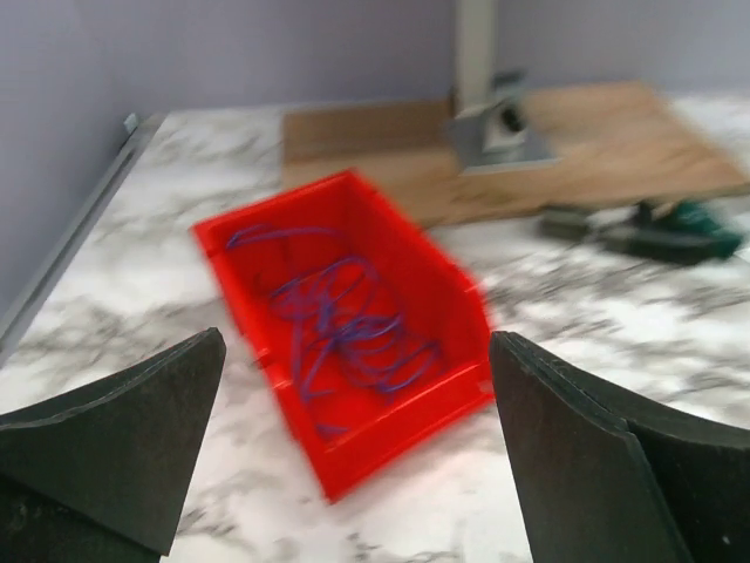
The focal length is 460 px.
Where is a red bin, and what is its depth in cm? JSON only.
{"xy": [281, 236], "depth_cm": 32.2}
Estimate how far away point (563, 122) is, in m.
0.502
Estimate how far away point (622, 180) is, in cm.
42.5
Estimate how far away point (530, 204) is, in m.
0.403
